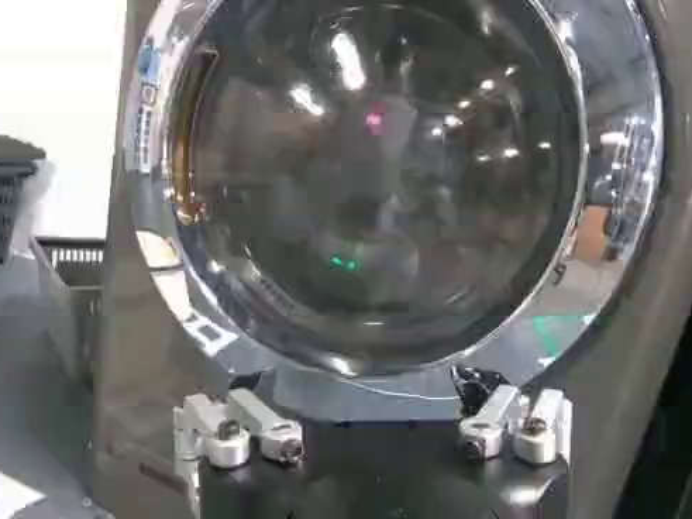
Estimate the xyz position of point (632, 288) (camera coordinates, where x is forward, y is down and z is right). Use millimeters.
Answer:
(457, 29, 282)

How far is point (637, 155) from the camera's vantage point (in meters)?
0.424

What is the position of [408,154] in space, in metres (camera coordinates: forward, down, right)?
(0.515, -0.115, 0.068)

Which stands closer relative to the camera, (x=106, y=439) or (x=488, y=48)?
(x=488, y=48)

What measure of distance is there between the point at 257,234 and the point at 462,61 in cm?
30.4

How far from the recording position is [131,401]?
0.675m

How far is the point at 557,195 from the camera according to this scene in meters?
0.457

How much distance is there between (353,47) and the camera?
507mm

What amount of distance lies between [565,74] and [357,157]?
223mm

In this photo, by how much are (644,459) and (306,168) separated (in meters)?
0.485

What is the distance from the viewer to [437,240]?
52.1 centimetres

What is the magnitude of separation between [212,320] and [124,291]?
193 millimetres

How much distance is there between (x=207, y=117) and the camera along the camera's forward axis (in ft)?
1.836

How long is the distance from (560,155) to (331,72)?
0.257 metres

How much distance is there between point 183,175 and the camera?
0.564m

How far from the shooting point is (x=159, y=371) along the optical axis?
2.151 feet

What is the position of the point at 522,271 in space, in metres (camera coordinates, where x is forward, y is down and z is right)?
(0.477, 0.012, 0.180)

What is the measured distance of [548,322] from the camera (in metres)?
0.450

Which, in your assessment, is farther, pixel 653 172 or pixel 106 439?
pixel 106 439

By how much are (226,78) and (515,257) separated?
381 millimetres
